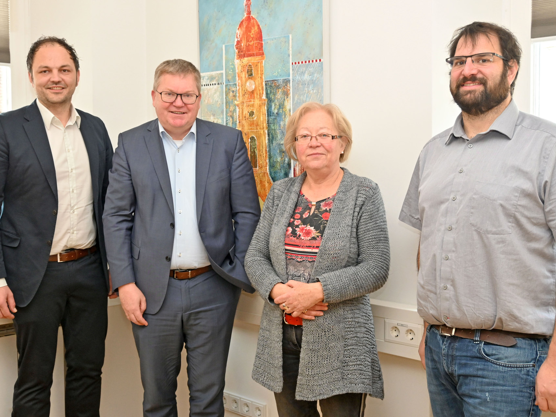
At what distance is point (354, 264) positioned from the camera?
1773 mm

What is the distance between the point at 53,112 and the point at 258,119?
0.99m

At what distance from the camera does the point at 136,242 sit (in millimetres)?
2069

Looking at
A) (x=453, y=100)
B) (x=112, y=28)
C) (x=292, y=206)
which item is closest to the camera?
(x=453, y=100)

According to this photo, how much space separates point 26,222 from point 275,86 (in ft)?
4.37

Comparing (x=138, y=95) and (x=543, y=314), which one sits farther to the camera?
(x=138, y=95)

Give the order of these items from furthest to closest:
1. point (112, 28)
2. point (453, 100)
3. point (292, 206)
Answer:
1. point (112, 28)
2. point (292, 206)
3. point (453, 100)

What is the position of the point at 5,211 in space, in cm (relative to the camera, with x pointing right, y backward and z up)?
(-122, -212, -2)

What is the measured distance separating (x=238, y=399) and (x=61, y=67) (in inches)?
76.0

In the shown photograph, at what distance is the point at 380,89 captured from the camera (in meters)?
2.04

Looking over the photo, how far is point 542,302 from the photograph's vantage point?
1.31 m

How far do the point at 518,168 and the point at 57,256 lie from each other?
1916 mm

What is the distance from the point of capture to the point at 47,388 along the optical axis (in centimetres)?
220

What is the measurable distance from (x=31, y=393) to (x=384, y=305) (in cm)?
164

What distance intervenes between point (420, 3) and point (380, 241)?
98cm

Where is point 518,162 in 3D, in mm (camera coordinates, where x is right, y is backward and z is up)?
(672, -1325, 129)

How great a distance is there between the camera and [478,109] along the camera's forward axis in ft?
4.71

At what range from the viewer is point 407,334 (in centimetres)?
195

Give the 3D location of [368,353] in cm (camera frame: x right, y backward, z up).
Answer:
(33, -172, -53)

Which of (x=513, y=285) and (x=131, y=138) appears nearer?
(x=513, y=285)

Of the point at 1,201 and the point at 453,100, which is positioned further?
the point at 1,201

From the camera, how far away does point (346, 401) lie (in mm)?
1743

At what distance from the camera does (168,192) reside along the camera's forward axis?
2047 millimetres
